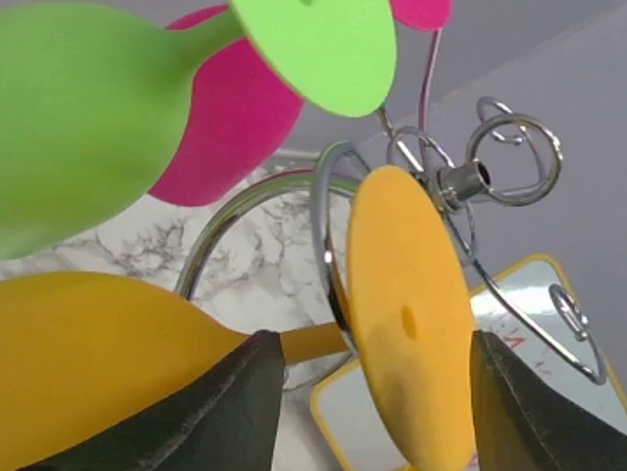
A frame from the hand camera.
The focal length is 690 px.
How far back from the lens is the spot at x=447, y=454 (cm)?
15.4 centimetres
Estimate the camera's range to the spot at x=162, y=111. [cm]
24.1 centimetres
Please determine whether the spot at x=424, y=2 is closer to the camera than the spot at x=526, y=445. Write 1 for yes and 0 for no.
0
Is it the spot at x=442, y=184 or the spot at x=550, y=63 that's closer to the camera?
the spot at x=442, y=184
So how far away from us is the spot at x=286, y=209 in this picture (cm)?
78.2 centimetres
